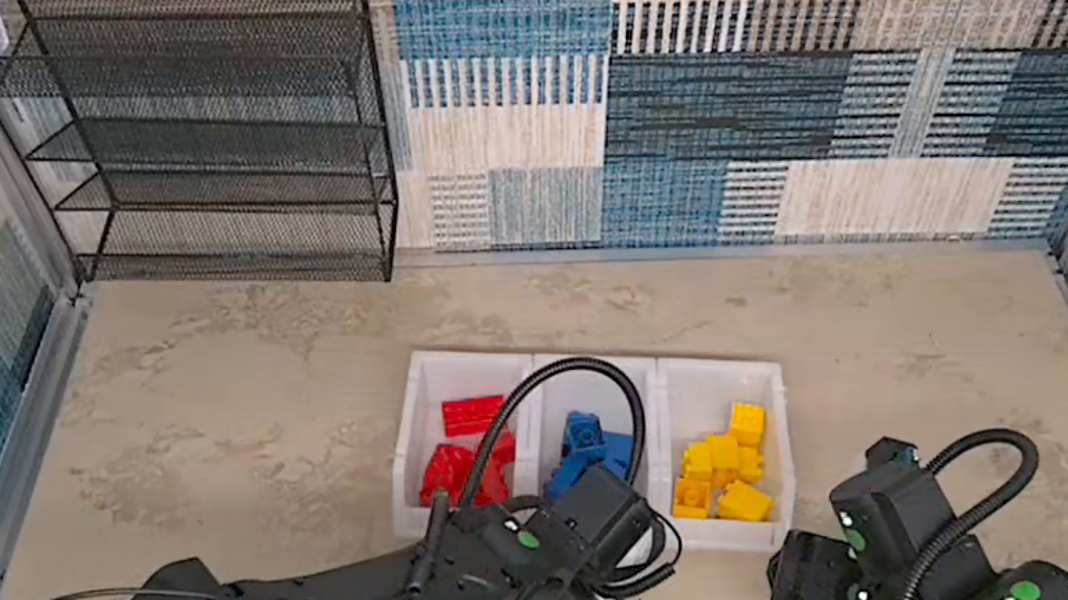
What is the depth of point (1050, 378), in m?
1.113
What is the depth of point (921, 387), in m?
1.112
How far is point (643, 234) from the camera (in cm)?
125.4
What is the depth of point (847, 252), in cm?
124.9
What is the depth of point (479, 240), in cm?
125.3
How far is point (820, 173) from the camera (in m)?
1.194
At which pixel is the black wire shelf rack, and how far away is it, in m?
(179, 124), 1.118 m
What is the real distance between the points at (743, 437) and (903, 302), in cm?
30.5
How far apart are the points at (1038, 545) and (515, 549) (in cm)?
59.6
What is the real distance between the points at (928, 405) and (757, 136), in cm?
34.4
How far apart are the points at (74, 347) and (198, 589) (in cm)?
77.0
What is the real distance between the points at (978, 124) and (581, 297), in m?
0.472
